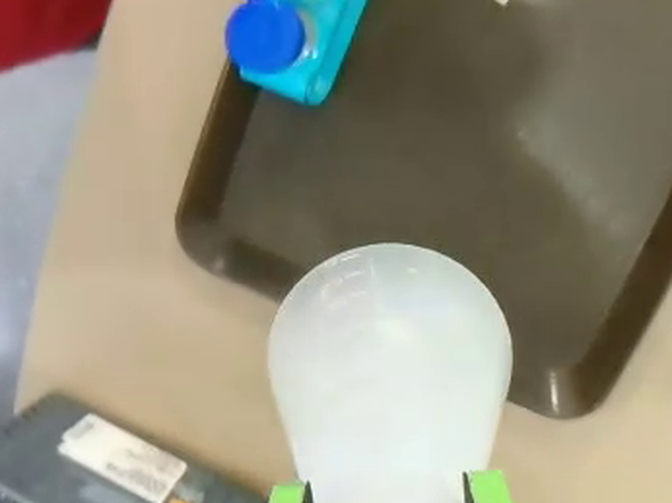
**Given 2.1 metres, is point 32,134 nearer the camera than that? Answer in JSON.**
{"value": true}

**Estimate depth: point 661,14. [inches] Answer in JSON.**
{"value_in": 14.6}

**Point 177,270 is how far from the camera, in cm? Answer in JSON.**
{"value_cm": 46.3}

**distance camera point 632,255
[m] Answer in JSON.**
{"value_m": 0.408}

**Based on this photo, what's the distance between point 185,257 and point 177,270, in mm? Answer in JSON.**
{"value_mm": 11}

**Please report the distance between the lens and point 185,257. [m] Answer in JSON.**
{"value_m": 0.460}

